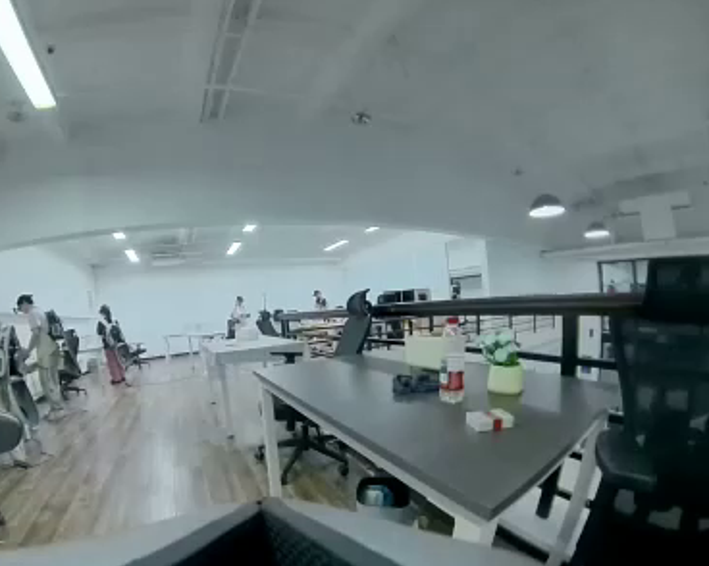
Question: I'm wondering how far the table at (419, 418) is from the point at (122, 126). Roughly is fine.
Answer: My estimate is 11 feet.

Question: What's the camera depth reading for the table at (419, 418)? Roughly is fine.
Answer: Around 2 feet.

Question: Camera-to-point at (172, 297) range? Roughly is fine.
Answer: Approximately 15 feet.

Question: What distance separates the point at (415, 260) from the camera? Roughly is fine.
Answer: Maybe 19 feet.

